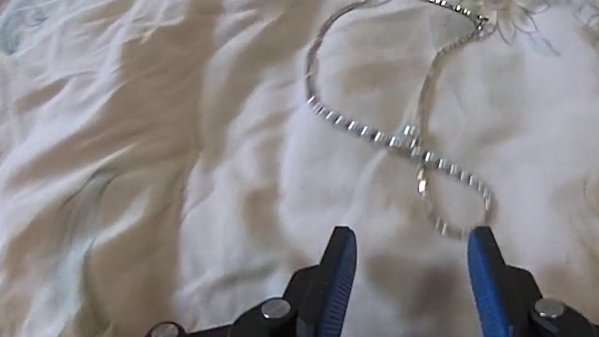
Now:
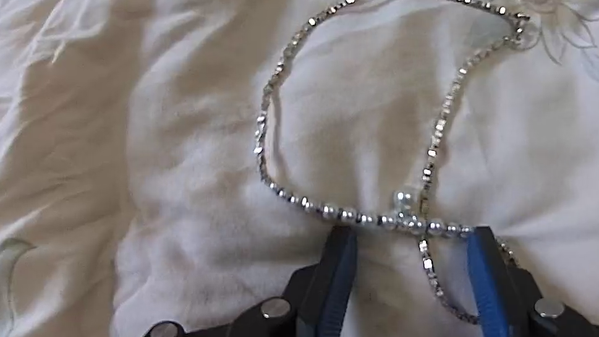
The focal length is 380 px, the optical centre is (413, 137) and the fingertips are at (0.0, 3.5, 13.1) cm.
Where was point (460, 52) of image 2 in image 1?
[437, 36]
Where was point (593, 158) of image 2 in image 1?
[539, 103]
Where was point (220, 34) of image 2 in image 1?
[272, 26]
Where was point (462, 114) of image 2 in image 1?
[442, 78]
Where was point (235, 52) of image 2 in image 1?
[282, 39]
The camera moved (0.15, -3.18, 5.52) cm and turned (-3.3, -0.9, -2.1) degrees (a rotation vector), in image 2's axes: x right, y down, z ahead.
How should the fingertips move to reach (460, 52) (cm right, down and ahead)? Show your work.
Match in image 1: (437, 36)
Lens distortion: small
With the camera's turn undone = (437, 36) rotated by (3.3, 0.9, 2.1) degrees = (448, 13)
Disparity in y = 13 - 52 = -39 px
Pixels from centre = 13 - 137 = -124 px
Depth = (focal length · move down - pixels from centre · move ahead) / disparity = (380 · (-3.18) - (-124) · 5.52) / (-39) = (-1208.4 - (-684.48)) / (-39) = -523.92 / (-39) = 13.4 cm
Right of the camera = (x - centre x) · depth / focal length = (460 - 413) · 13.4 / 380 = 1.7 cm
Down from the camera = (y - centre y) · depth / focal length = (52 - 137) · 13.4 / 380 = -3.0 cm
Offset = (right, down, depth) - fingertips = (1.7, -3.0, 13.4) - (0.0, 3.5, 13.1) = (1.7, -6.5, 0.3) cm
If I closed now, would that point be between the fingertips? no
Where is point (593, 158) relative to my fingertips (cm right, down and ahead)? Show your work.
Match in image 1: (539, 103)
Lens distortion: large, but it has little effect on this depth
With the camera's turn undone = (539, 103) rotated by (3.3, 0.9, 2.1) degrees = (548, 85)
Disparity in y = 85 - 158 = -73 px
Pixels from centre = 85 - 137 = -52 px
Depth = (focal length · move down - pixels from centre · move ahead) / disparity = (380 · (-3.18) - (-52) · 5.52) / (-73) = (-1208.4 - (-287.04)) / (-73) = -921.36 / (-73) = 12.6 cm
Right of the camera ≈ 6.5 cm
Down from the camera ≈ 0.8 cm
Offset = (right, down, depth) - fingertips = (6.5, 0.8, 12.6) - (0.0, 3.5, 13.1) = (6.5, -2.7, -0.5) cm
If I closed now, would that point be between the fingertips? no
